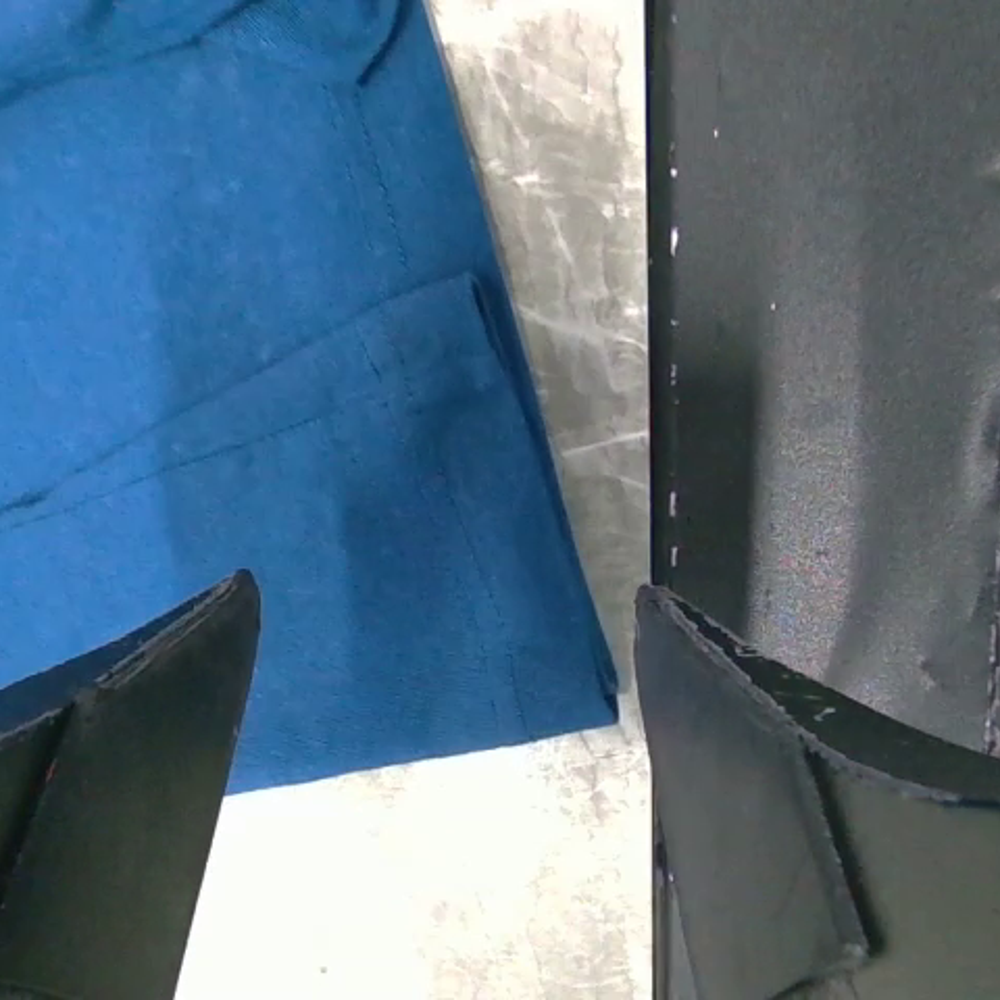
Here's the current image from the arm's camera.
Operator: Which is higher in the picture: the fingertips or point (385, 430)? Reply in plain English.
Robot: In the picture, point (385, 430) appears higher than the fingertips.
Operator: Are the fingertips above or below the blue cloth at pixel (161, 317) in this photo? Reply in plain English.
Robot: In the photo, the fingertips are below the blue cloth at pixel (161, 317).
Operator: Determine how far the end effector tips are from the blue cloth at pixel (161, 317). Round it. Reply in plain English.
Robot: Straight-line range from the fingertips to the blue cloth: 10 cm.
